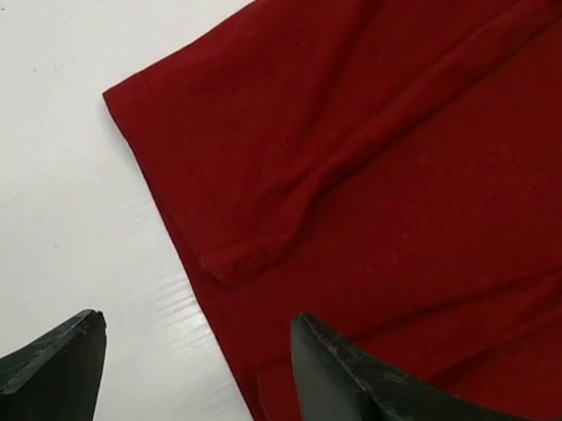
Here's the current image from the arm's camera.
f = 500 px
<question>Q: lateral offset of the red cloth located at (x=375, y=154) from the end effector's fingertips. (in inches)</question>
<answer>Right 3.3in</answer>
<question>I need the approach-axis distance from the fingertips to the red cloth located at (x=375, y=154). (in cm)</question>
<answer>10.6cm</answer>
